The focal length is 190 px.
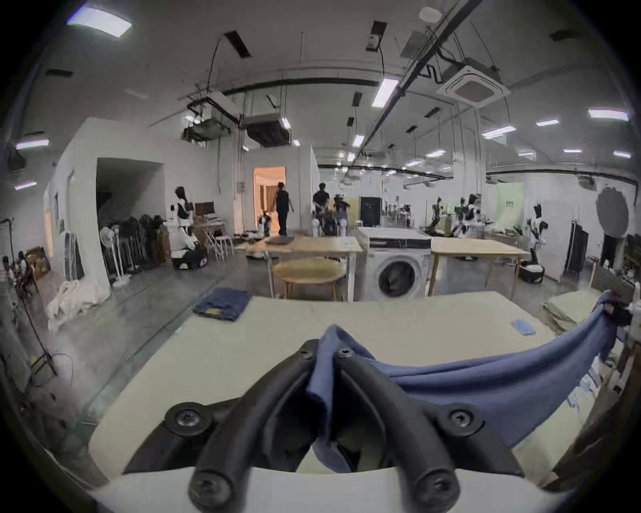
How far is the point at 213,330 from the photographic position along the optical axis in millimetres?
715

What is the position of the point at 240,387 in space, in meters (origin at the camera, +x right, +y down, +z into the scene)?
(-0.249, 0.404, 0.464)

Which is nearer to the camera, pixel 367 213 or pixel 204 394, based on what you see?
pixel 204 394

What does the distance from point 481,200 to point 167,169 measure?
9425 millimetres

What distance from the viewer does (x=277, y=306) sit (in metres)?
0.974

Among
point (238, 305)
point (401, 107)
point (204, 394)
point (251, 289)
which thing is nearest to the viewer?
point (204, 394)

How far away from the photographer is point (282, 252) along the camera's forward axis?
5.043ft

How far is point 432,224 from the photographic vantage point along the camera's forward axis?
587.9 cm

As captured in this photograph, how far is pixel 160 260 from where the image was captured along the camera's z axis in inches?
131.40

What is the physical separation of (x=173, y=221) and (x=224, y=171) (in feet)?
10.192

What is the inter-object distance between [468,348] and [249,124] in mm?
5778

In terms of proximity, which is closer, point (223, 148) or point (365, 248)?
point (365, 248)

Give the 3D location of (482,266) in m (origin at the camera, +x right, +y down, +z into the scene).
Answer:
(3.640, 0.201, 3.260)

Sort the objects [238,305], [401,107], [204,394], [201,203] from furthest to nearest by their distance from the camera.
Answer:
[401,107]
[201,203]
[238,305]
[204,394]

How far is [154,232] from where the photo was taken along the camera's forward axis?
301.3 centimetres

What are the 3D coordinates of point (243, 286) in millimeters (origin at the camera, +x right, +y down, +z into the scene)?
(-1073, 414, 2497)

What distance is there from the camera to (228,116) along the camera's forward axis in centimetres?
373.3

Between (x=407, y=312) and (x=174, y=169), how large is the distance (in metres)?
5.448

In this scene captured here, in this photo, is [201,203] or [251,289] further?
[201,203]

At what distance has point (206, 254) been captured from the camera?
3.285 meters

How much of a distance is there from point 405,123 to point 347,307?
946.6 centimetres

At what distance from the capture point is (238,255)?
399.8 cm

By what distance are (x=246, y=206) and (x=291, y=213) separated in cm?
158.4
